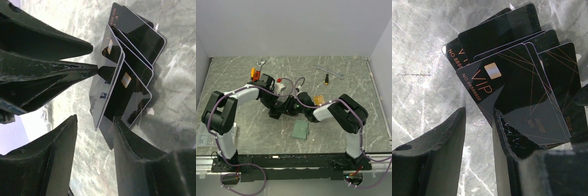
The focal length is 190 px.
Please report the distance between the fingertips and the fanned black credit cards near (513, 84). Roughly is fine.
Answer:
0.03 m
